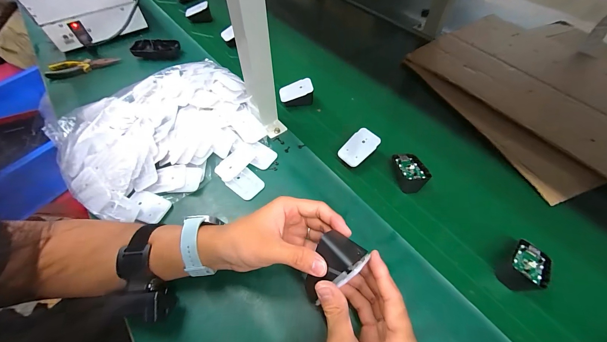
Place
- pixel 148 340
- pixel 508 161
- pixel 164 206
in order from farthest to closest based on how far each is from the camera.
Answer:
pixel 508 161 > pixel 164 206 > pixel 148 340

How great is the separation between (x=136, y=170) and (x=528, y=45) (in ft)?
2.91

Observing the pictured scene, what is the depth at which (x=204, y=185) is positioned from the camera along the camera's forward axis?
426 millimetres

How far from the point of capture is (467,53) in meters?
0.60

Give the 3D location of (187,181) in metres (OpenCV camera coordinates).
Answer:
(-0.187, 0.017, 0.415)

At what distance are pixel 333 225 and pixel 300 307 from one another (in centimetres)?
12.9

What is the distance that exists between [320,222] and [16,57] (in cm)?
159.2

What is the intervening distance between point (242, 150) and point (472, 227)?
15.49 inches

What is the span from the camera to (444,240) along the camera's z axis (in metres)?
0.38

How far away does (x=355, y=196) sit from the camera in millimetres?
404

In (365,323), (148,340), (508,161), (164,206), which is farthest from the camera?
(508,161)

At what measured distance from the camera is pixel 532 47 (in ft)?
2.02

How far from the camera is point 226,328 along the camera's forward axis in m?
0.31

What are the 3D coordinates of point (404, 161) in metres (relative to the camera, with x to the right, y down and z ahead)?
(0.171, -0.017, 0.435)

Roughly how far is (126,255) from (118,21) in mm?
667

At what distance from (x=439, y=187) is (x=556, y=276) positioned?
18.5 centimetres

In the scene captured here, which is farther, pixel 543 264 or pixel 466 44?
pixel 466 44

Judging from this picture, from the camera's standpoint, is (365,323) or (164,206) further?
(164,206)

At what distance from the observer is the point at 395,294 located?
22.6 centimetres

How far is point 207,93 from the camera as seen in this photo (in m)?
0.52

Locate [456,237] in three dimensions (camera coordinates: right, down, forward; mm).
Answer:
(233, 101, 390)

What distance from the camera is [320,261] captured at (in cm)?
23.9
